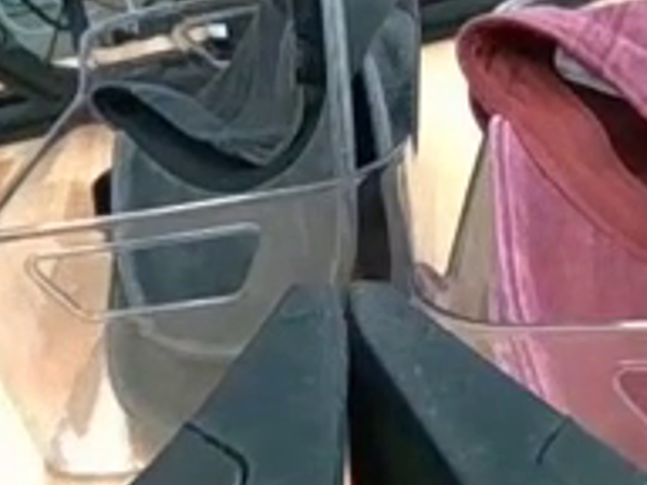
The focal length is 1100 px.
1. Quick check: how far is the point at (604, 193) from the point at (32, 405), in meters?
0.213 meters.
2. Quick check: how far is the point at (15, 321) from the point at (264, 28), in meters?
0.190 meters.
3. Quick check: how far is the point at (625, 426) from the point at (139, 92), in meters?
0.310 meters.
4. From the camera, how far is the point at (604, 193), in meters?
0.344 meters.
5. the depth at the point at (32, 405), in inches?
15.6 inches.
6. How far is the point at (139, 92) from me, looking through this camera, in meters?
0.512 meters.
